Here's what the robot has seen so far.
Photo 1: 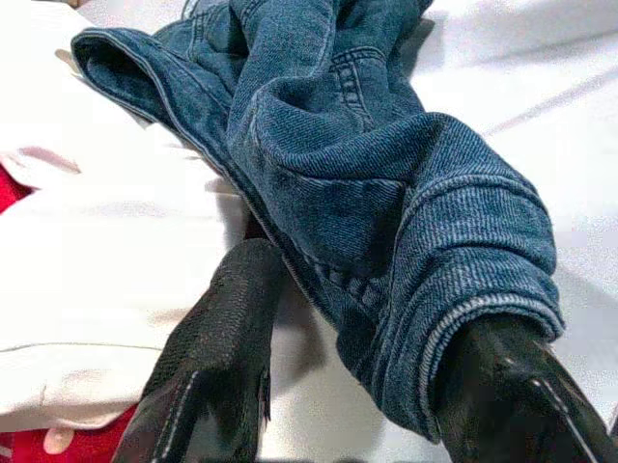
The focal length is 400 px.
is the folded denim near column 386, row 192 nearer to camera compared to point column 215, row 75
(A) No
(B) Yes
B
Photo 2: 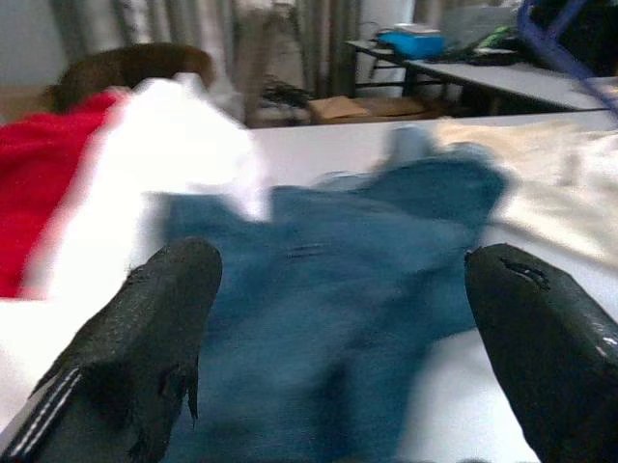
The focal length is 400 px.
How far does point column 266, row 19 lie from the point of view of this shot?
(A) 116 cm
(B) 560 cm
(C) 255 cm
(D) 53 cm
A
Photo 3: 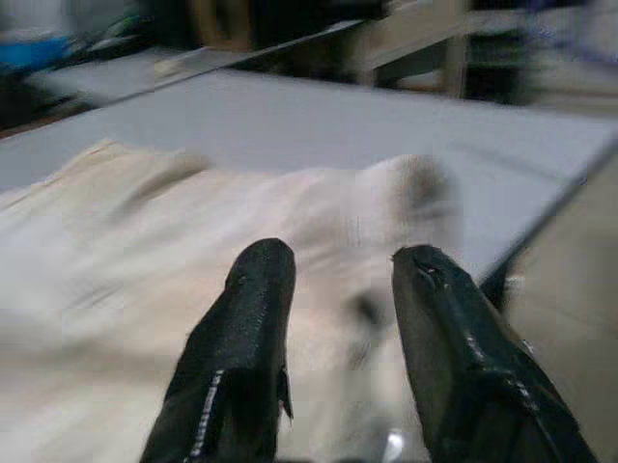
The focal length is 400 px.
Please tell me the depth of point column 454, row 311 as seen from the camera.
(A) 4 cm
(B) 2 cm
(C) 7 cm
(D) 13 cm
C
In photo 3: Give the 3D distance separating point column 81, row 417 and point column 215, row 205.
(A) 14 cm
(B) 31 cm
A
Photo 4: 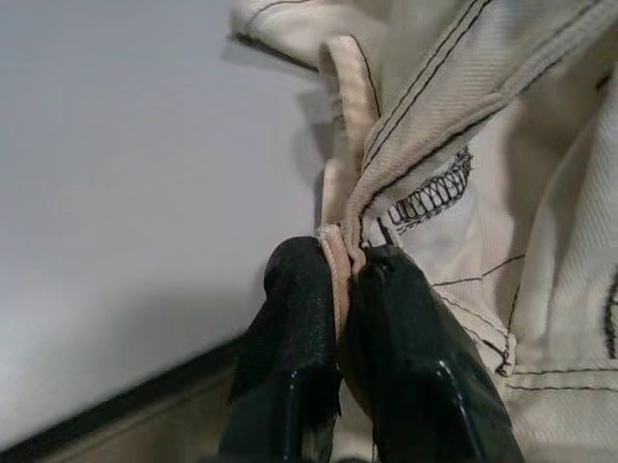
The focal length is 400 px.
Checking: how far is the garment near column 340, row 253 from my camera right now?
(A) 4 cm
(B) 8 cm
B
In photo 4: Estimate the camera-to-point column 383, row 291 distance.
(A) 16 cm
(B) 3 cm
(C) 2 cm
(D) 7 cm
D
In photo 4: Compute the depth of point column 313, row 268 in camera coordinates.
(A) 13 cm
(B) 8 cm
B
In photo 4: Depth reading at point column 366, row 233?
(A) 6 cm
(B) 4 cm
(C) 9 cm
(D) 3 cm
C
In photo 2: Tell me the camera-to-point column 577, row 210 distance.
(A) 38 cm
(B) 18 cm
A
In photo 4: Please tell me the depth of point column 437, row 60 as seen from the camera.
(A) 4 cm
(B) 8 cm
B
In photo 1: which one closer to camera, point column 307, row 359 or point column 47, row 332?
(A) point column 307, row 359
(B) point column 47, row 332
B
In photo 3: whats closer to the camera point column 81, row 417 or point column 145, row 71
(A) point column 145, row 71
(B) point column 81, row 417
B
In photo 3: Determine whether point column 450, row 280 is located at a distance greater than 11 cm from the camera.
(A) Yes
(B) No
B
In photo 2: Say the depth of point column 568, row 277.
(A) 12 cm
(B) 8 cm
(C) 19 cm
B
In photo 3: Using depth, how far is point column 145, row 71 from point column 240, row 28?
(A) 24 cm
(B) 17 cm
A
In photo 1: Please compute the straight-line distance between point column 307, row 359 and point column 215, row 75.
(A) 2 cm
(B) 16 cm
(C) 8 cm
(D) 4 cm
B
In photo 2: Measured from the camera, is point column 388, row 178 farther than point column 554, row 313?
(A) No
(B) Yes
B
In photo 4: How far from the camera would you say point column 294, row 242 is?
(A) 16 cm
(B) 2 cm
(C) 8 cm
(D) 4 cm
C
